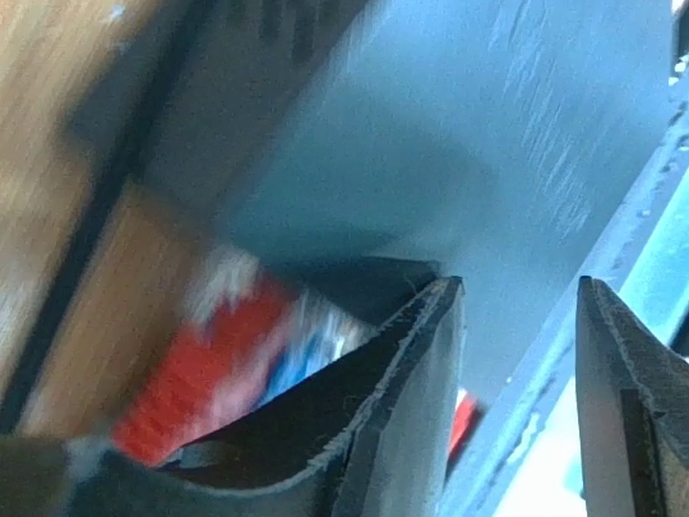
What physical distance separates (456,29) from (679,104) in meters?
0.266

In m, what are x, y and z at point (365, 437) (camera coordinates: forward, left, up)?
(0.081, -0.002, -0.017)

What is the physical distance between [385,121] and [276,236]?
0.065 feet

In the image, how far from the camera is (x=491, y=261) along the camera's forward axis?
0.556ft

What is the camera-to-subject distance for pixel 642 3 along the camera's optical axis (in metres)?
0.160

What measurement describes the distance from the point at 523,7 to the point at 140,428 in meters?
0.090

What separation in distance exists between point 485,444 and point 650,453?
297 millimetres

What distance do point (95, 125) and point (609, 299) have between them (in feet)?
0.252

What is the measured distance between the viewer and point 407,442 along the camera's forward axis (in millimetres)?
103

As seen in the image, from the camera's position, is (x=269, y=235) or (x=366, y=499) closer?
(x=366, y=499)

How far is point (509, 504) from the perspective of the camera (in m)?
0.478

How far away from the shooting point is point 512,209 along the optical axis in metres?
0.164

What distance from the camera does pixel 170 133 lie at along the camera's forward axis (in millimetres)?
103

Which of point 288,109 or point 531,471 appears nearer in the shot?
point 288,109

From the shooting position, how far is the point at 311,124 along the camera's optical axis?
0.097 meters

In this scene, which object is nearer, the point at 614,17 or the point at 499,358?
the point at 614,17

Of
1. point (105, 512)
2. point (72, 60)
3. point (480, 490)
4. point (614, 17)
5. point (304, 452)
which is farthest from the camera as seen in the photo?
point (480, 490)

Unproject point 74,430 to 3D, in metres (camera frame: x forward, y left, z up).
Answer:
(0.133, 0.038, -0.025)

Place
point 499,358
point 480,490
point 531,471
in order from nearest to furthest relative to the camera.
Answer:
point 499,358
point 480,490
point 531,471

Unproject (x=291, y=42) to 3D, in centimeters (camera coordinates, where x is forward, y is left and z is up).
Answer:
(9.7, 0.6, 2.5)

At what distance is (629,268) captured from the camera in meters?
0.409

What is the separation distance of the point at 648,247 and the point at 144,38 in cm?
38.0

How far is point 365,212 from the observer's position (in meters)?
0.117
